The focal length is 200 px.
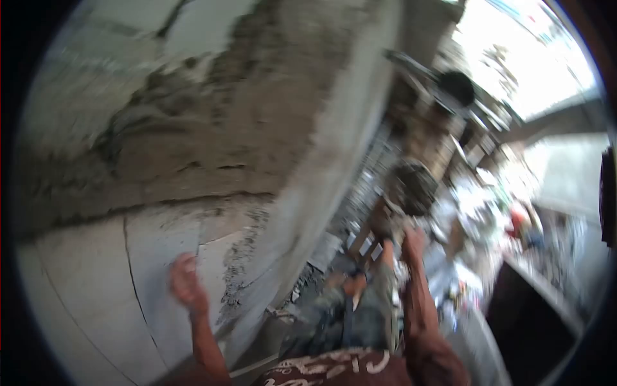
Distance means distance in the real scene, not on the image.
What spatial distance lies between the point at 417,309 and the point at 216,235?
22.16 inches

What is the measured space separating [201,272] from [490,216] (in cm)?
225.8

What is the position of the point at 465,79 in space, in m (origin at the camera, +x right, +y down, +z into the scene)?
(0.736, -0.567, 0.614)

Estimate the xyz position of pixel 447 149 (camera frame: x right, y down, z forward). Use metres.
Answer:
(0.718, -0.252, 0.865)

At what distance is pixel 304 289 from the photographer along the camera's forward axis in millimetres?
3497

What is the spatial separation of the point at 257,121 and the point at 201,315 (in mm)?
431

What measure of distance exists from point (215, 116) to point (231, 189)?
19.3 centimetres

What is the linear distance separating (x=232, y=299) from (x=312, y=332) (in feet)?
1.511

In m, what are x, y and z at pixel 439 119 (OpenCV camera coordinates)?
(0.701, -0.428, 0.883)

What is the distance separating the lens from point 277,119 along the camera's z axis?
0.455 m

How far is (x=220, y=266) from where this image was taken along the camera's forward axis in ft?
1.948

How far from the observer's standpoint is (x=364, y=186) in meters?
2.703

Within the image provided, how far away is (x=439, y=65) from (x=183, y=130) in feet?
4.160

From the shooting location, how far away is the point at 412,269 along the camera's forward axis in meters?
0.496

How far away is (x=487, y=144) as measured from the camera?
98.3cm

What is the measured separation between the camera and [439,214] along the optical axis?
2.398 metres

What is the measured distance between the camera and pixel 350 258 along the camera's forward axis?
1134mm

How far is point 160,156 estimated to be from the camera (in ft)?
0.741
